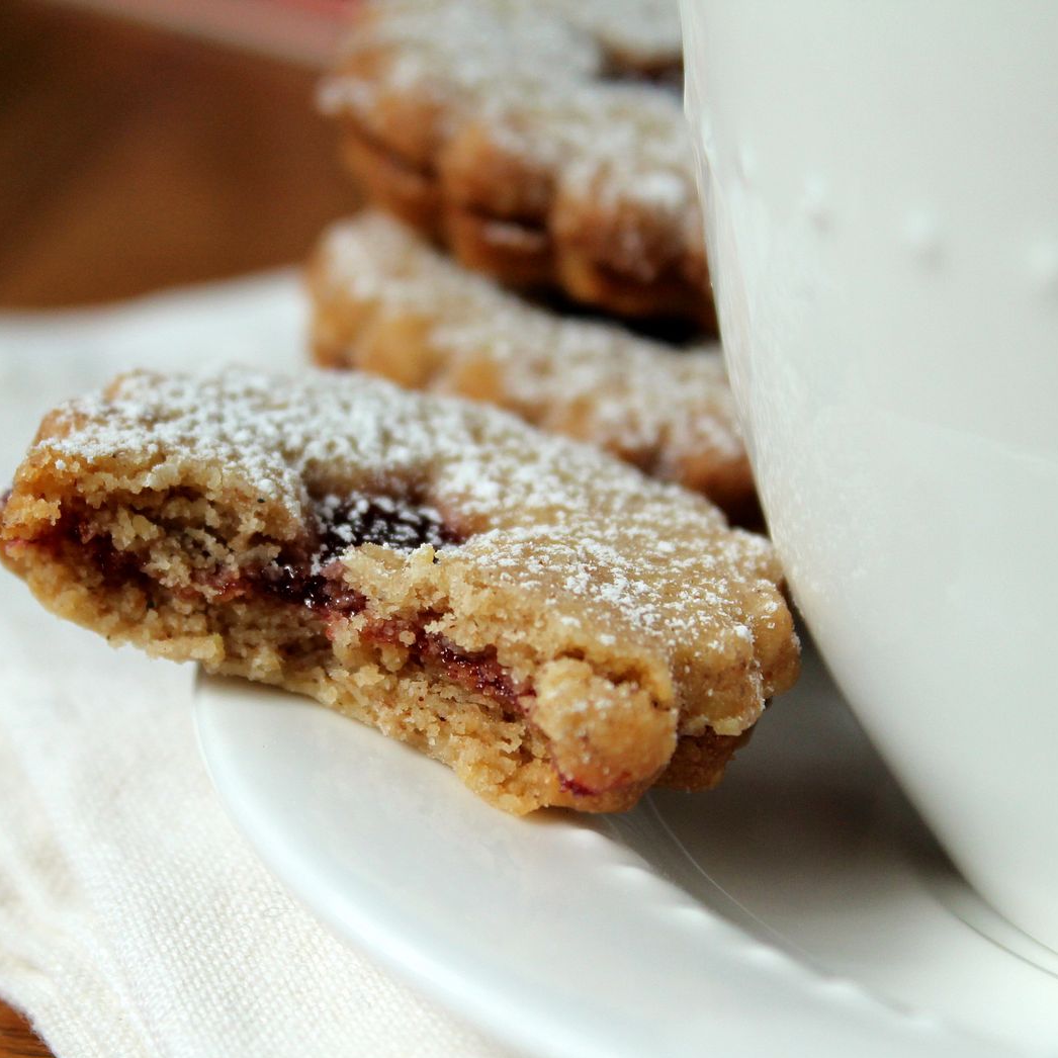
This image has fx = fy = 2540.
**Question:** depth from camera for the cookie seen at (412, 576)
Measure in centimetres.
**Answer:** approx. 17.8cm

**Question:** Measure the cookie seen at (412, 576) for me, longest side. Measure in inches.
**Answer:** approx. 2.2in

